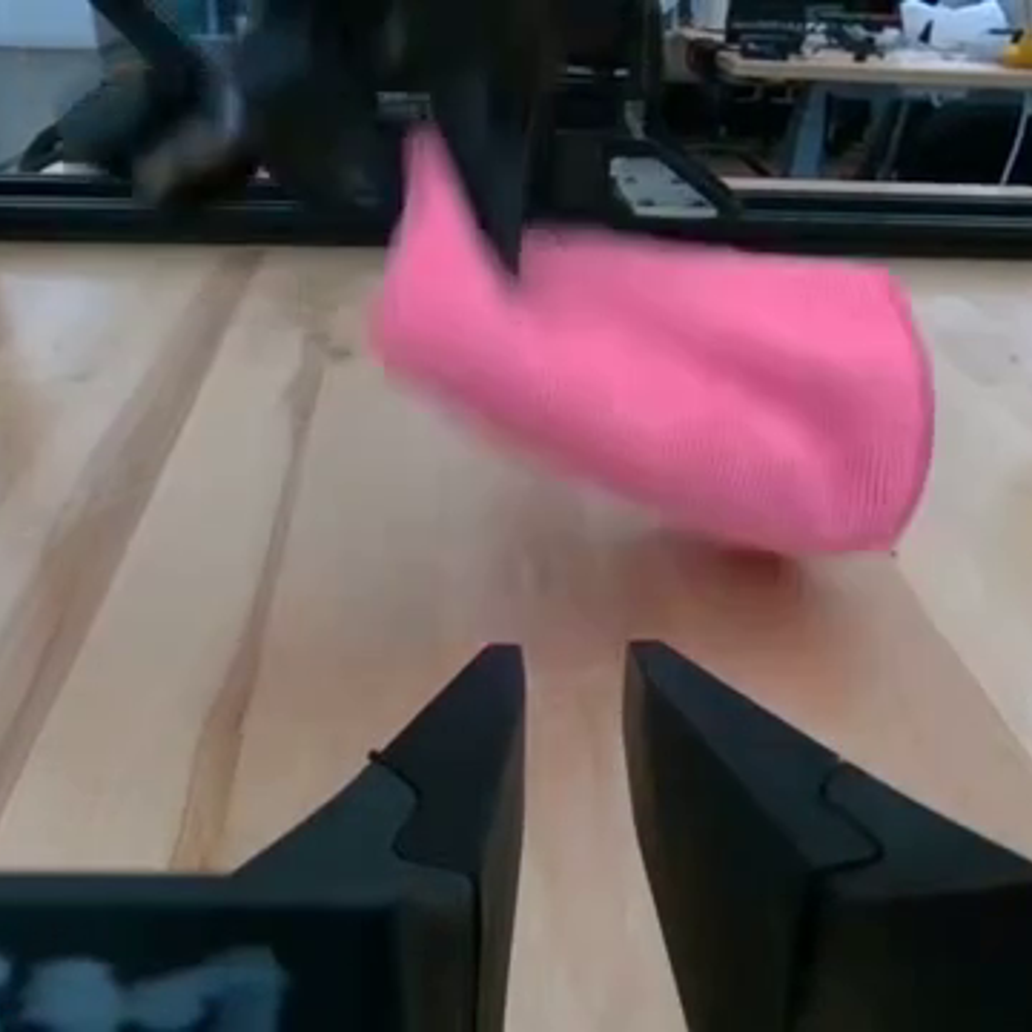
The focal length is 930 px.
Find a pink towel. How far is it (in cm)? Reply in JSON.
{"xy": [700, 374], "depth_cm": 23.5}
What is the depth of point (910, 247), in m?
0.55
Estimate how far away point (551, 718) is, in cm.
22.6
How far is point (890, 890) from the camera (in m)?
0.05
